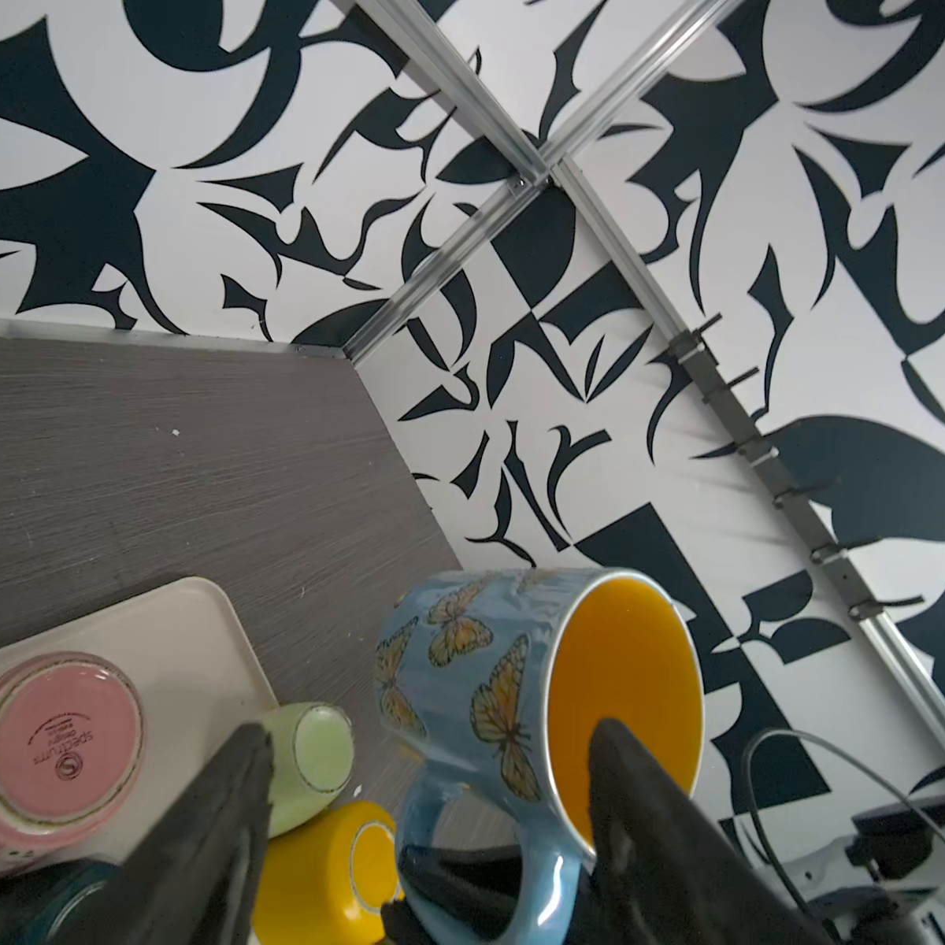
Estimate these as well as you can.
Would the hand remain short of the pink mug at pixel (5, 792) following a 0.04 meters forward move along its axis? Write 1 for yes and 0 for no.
1
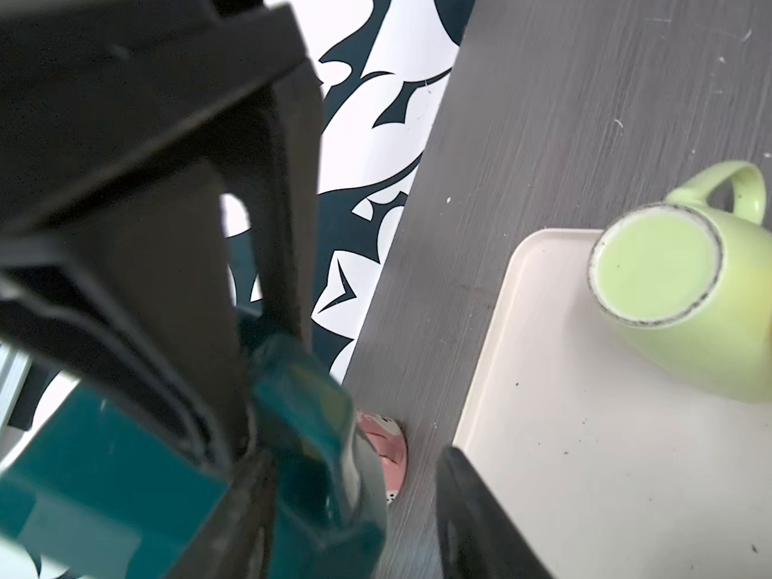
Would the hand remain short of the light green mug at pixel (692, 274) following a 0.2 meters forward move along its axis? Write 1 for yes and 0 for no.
0
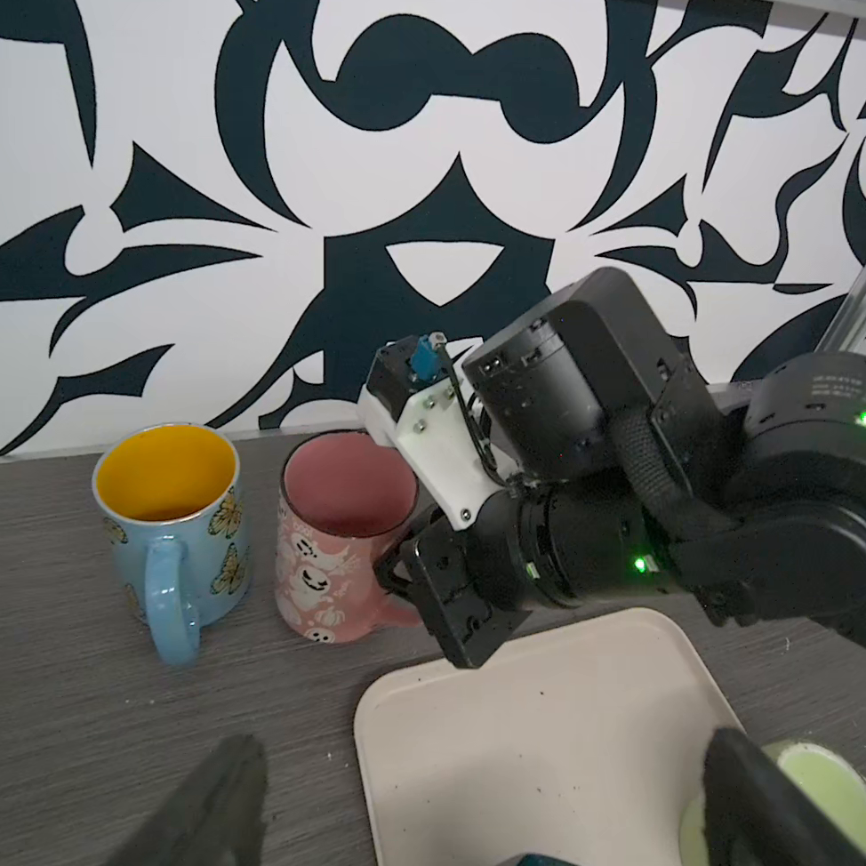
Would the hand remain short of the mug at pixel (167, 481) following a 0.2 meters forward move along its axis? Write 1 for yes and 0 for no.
1
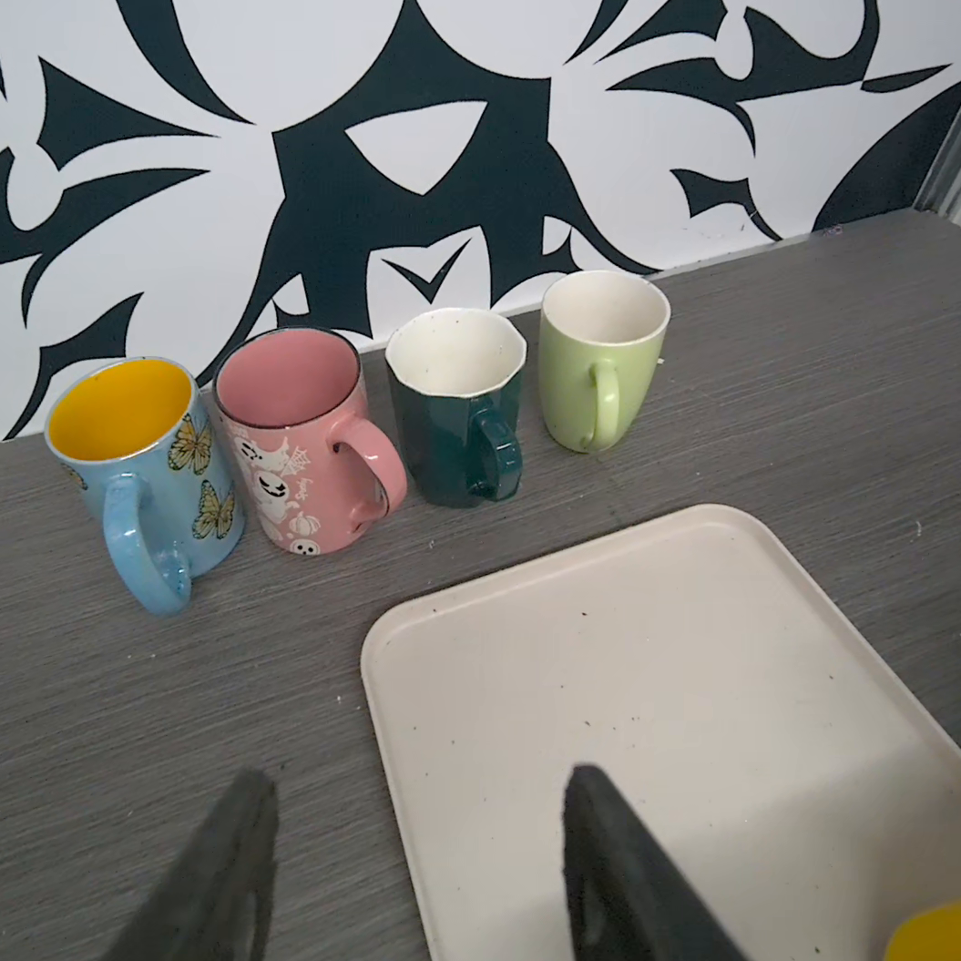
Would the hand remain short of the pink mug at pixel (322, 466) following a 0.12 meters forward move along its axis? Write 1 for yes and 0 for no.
1
